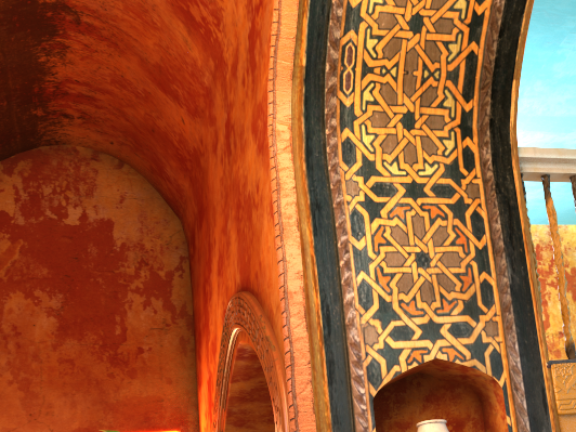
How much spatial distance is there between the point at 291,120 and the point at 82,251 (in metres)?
4.62

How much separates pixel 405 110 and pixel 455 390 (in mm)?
1362

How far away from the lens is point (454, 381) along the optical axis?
170 inches

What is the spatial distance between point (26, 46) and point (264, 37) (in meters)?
3.03

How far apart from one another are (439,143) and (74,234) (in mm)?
4886

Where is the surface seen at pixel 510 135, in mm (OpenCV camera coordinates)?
(1097, -407, 4576)

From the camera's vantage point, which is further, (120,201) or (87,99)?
(120,201)

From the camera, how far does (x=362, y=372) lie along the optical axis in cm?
397

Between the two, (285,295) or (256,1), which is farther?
(256,1)

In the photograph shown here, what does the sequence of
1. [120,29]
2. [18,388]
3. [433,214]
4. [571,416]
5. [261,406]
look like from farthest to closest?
[18,388] → [120,29] → [261,406] → [433,214] → [571,416]

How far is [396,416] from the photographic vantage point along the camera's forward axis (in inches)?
165

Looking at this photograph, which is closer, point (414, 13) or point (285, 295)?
point (285, 295)

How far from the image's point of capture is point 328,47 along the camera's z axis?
4352 millimetres

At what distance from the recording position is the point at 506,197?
4.46 meters

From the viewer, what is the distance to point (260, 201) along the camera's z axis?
5103 mm

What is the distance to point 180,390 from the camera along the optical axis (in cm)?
822

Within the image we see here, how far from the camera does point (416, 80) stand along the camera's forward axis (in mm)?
4473

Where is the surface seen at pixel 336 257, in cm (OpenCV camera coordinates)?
(22, 18, 417)

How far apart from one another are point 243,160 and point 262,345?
1.32m

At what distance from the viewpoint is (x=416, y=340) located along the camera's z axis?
13.4 feet

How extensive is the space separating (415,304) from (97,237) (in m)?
5.02

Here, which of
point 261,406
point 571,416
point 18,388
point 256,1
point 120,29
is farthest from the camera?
point 18,388

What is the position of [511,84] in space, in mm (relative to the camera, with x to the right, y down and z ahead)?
(1092, -654, 4568)
